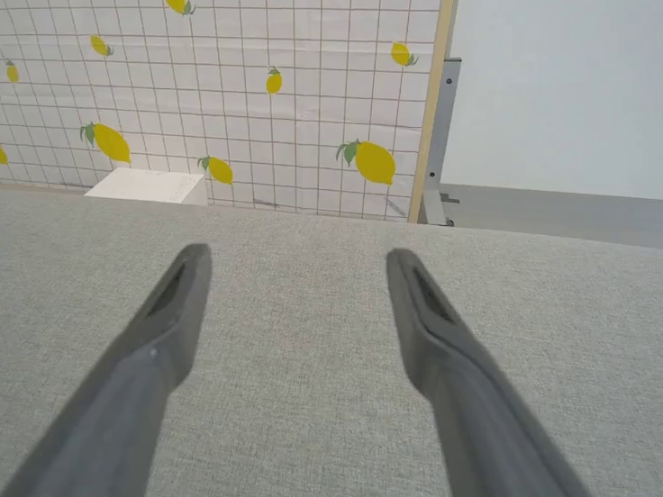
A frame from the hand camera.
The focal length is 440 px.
The distance from the camera to the plain white box at (x=146, y=185) is 92.3 cm.
The camera depth at the surface at (x=332, y=390) is 26.3 cm.
Looking through the camera, the surface at (x=44, y=31) is about 81.4 cm away.
The camera sees the surface at (x=86, y=402) at a depth of 6.7 cm.
The surface at (x=580, y=414) sits 26.6 cm from the camera.
From where the picture was taken, the surface at (x=132, y=97) is about 87.9 cm away.
The estimated depth of the surface at (x=420, y=477) from the camera is 22.7 cm.
